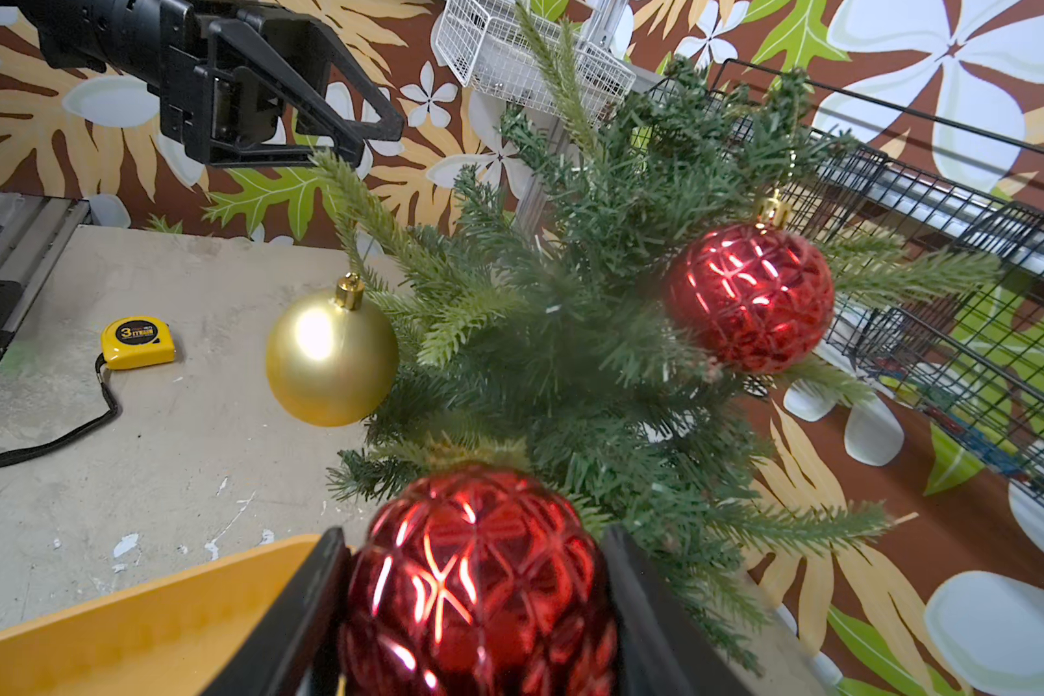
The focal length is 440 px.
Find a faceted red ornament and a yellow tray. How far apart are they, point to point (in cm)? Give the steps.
Faceted red ornament: pixel (478, 602), depth ≈ 6.9 cm
Yellow tray: pixel (149, 640), depth ≈ 28.0 cm
Difference across the image ≈ 26.0 cm
Depth difference = 28.0 - 6.9 = 21.1 cm
Distance = sqrt(difference across the image^2 + depth difference^2) = sqrt(26.0^2 + 21.1^2) = 33.5 cm
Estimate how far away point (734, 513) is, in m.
0.211
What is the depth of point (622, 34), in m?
0.730
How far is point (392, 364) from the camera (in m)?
0.196
